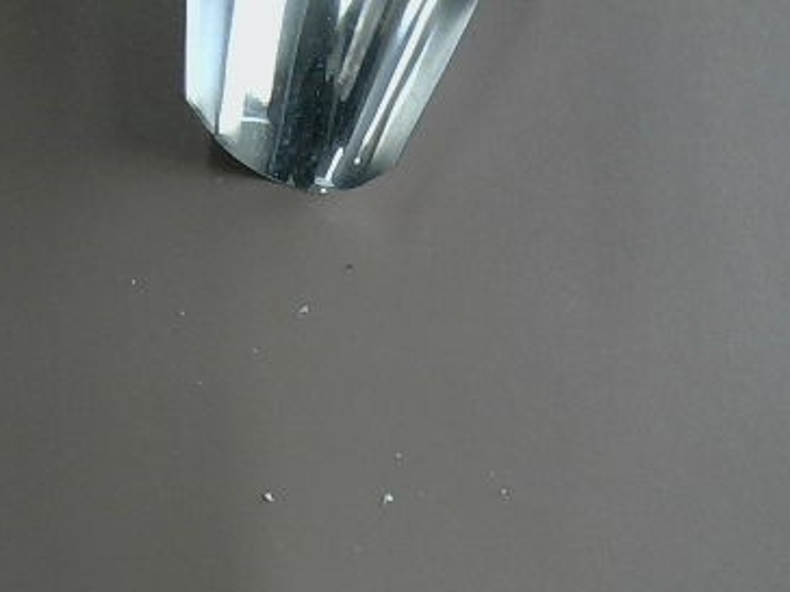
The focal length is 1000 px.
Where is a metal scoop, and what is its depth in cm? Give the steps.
Location: (335, 27)
Endpoints: (185, 44), (459, 44)
Size in pixels = 459 - 185 = 274 px
True size ≈ 8.5 cm
Distance from the camera = focal length × true size / size in pixels = 1000 × 8.5 / 274 = 31.0 cm
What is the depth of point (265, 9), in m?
0.303
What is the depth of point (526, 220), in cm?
32.8
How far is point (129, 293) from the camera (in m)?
0.330
